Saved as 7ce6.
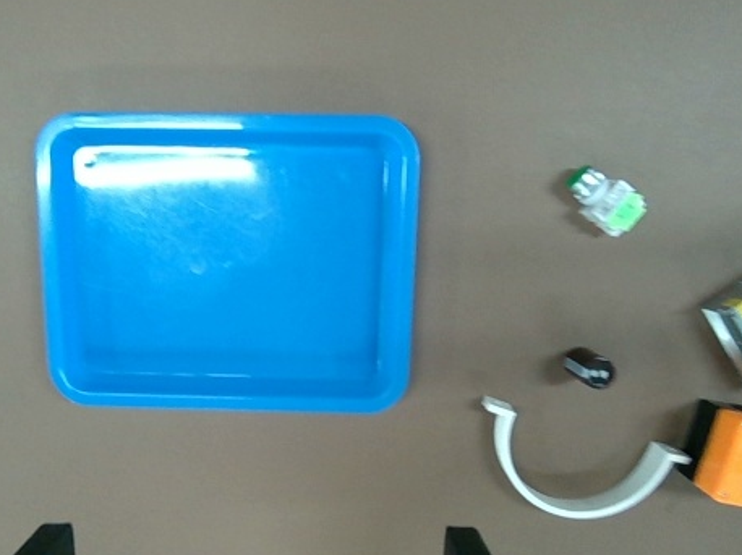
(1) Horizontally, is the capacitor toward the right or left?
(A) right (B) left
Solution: (A)
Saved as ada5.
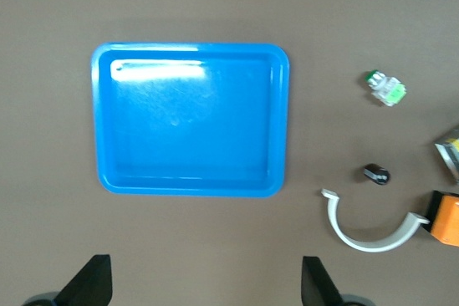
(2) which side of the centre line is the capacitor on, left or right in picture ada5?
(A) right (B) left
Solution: (A)
